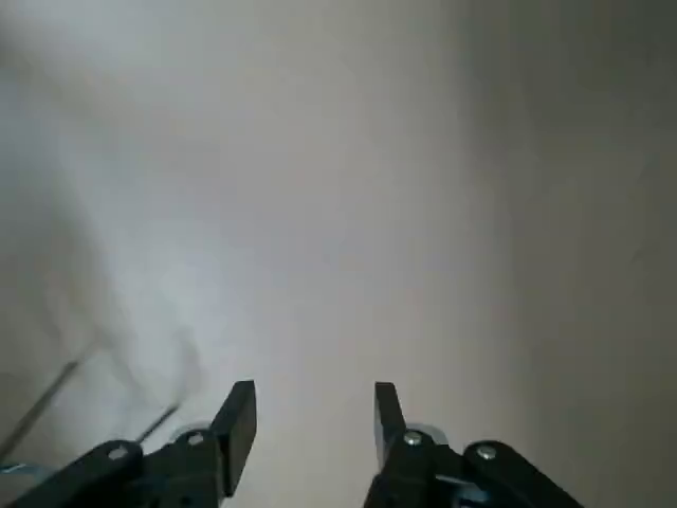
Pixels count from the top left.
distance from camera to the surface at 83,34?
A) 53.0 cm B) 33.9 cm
B
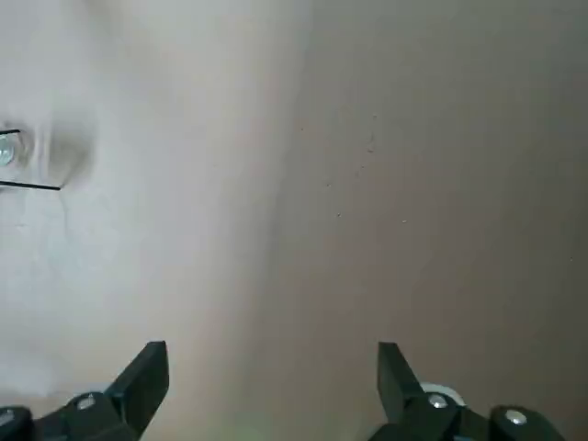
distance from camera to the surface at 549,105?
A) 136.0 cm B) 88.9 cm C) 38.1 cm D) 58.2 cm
D
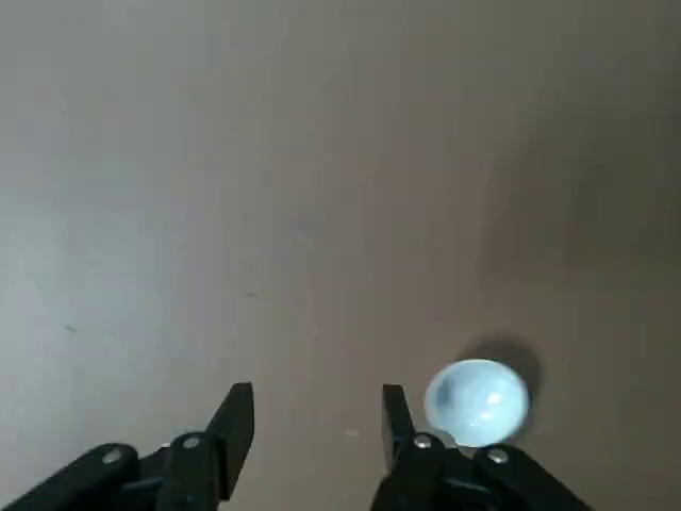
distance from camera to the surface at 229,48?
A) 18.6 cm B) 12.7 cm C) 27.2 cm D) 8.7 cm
C
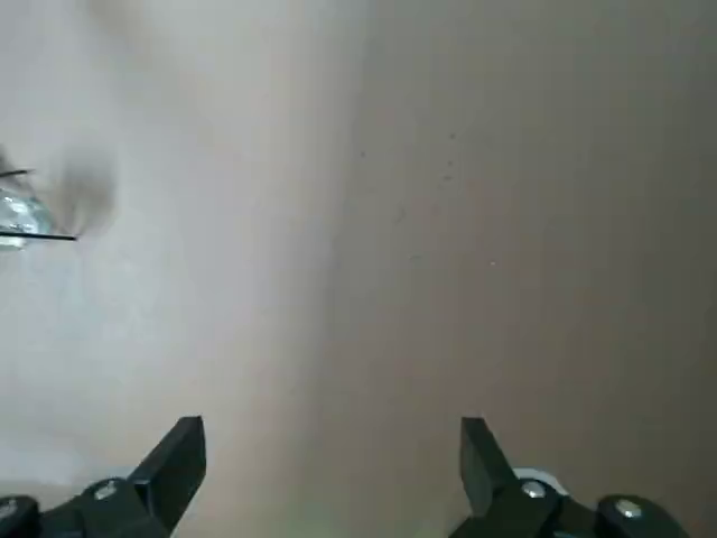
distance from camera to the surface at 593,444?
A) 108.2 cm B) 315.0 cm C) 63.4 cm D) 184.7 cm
C
